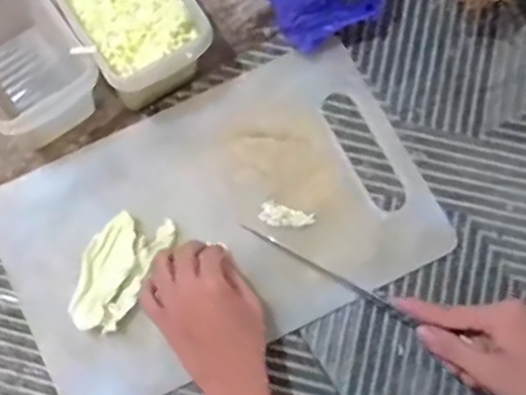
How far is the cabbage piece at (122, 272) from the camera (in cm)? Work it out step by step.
Edges: (172, 220), (101, 334)
Physical span ≈ 12.5 cm
Span in pixels = √((172 − 101)² + (334 − 220)²) = 134 px
Focal length ≈ 650 px
Distance from the camera = focal length × physical span ÷ span in pixels = 650 × 12.5 ÷ 134 = 60.6 cm
